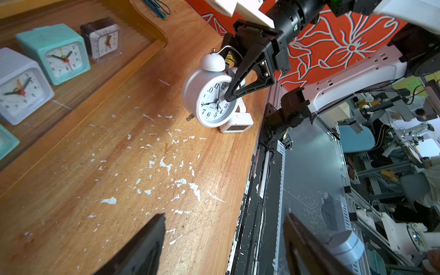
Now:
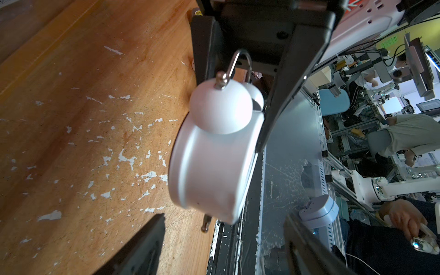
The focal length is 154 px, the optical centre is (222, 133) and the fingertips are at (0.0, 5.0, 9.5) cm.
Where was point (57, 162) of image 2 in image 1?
[119, 160]
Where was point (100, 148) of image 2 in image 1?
[148, 154]
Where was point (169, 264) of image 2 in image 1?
[191, 266]
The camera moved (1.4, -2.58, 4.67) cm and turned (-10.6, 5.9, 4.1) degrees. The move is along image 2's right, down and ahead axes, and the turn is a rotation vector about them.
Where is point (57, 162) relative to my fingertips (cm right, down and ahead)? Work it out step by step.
Same point in image 1: (119, 160)
Lens distortion: small
Corrected for the turn = (119, 160) rotated by (10.6, -5.9, -4.1) degrees = (98, 140)
Parallax in x = 98 - 57 = 41 px
Pixels from centre = 98 - 222 = -124 px
Depth = (focal length * move right - pixels from centre * move ahead) / parallax = (154 * 1.4 - (-124) * 4.67) / 41 = (215.6 - (-579.08)) / 41 = 794.68 / 41 = 19.4 cm
Right of the camera ≈ -20.8 cm
Down from the camera ≈ 3.5 cm
Offset = (right, down, depth) - fingertips = (-20.8, 3.5, 19.4) - (0.0, 5.0, 9.5) = (-20.8, -1.5, 9.9) cm
Would the fingertips close on that exact spot? no
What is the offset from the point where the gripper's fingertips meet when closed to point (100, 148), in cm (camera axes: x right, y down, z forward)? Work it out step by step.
Same point in image 1: (148, 154)
Lens distortion: small
Corrected for the turn = (148, 154) rotated by (10.6, -5.9, -4.1) degrees = (129, 132)
Parallax in x = 129 - 100 = 29 px
Pixels from centre = 129 - 222 = -93 px
Depth = (focal length * move right - pixels from centre * move ahead) / parallax = (154 * 1.4 - (-93) * 4.67) / 29 = (215.6 - (-434.31)) / 29 = 649.91 / 29 = 22.4 cm
Right of the camera = (x - centre x) * depth / focal length = (100 - 222) * 22.4 / 154 = -17.7 cm
Down from the camera = (y - centre y) * depth / focal length = (148 - 133) * 22.4 / 154 = 2.2 cm
Offset = (right, down, depth) - fingertips = (-17.7, 2.2, 22.4) - (0.0, 5.0, 9.5) = (-17.7, -2.8, 12.9) cm
Would the fingertips close on that exact spot? no
